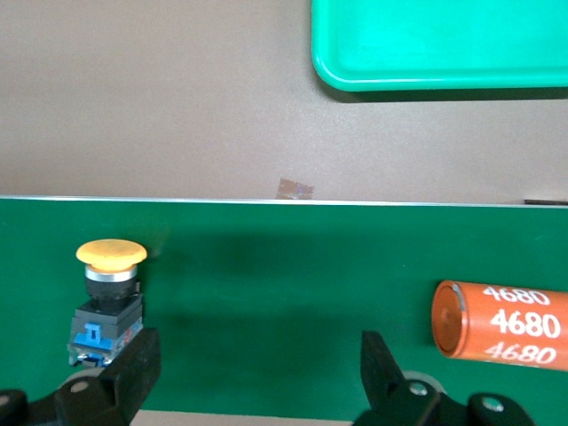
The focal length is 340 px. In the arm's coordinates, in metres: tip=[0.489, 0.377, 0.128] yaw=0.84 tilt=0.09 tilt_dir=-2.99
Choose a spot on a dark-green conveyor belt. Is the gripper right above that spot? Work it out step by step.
Dark-green conveyor belt: at (266, 293)
Spot straight below the gripper: (276, 299)
Offset right in the image ≈ -0.006 m
Offset up in the image ≈ 0.004 m
Image right, in the arm's axes = (cos(yaw), sin(yaw)) = (cos(0.84), sin(0.84)) = (0.667, 0.745)
Image up, in the arm's axes = (-sin(yaw), cos(yaw)) = (-0.745, 0.667)
Move = offset right × image right + offset up × image up = -0.006 × (0.667, 0.745) + 0.004 × (-0.745, 0.667) = (-0.007, -0.002) m
Goal = tip + move = (0.489, 0.377) + (-0.007, -0.002) = (0.482, 0.375) m
Distance to move = √((-0.007)² + (-0.002)²) = 0.007 m
Lined up (within 0.02 m)? 0.007 < 0.02, so yes
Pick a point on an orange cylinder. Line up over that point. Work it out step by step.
Orange cylinder: at (501, 321)
Spot straight below the gripper: (276, 299)
Offset right in the image ≈ 0.127 m
Offset up in the image ≈ -0.002 m
Image right, in the arm's axes = (cos(yaw), sin(yaw)) = (cos(0.84), sin(0.84)) = (0.667, 0.745)
Image up, in the arm's axes = (-sin(yaw), cos(yaw)) = (-0.745, 0.667)
Move = offset right × image right + offset up × image up = 0.127 × (0.667, 0.745) + (-0.002) × (-0.745, 0.667) = (0.086, 0.093) m
Goal = tip + move = (0.489, 0.377) + (0.086, 0.093) = (0.575, 0.470) m
Distance to move = √(0.086² + 0.093²) = 0.127 m
Already lined up (within 0.02 m)? 0.127 ≥ 0.02, so no
